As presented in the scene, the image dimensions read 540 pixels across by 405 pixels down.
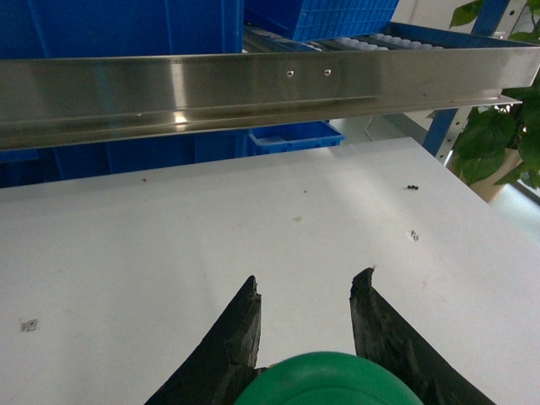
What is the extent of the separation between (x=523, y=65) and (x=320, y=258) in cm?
54.5

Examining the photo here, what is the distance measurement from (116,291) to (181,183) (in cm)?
19.0

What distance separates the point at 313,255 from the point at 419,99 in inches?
13.93

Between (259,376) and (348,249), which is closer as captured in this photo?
(259,376)

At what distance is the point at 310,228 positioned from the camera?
45.7 centimetres

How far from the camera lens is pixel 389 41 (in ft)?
2.742

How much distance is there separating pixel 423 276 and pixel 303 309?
0.162 meters

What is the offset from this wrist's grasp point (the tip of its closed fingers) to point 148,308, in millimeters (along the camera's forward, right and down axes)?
(249, -142, 80)

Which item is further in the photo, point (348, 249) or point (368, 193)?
point (368, 193)

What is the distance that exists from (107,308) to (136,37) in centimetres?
30.6

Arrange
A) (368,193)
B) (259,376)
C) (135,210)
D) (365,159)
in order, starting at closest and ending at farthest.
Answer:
(259,376) < (135,210) < (368,193) < (365,159)

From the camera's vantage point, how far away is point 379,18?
0.882m

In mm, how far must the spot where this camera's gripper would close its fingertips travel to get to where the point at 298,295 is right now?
286

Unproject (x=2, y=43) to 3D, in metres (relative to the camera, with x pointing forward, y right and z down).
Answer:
(0.353, -0.287, -0.176)

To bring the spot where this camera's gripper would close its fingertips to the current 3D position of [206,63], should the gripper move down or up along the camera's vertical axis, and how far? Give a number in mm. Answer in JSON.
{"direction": "up", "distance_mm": 200}

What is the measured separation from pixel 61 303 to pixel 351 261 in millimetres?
326

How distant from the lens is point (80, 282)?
364 mm

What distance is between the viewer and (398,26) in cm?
89.7

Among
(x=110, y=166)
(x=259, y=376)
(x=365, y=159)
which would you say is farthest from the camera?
(x=110, y=166)

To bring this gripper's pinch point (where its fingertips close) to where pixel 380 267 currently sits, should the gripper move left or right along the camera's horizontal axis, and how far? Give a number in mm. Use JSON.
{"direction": "right", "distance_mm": 121}

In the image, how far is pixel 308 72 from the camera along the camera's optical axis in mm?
465

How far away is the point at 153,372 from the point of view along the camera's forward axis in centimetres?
30.4

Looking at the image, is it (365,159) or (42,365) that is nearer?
(42,365)

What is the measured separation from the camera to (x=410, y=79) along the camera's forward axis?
54.0cm

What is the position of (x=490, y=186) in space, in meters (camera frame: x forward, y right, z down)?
(1.455, 0.929, -0.102)

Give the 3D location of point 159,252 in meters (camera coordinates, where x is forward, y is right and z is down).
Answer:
(0.403, -0.140, 0.051)

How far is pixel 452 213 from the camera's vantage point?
0.511m
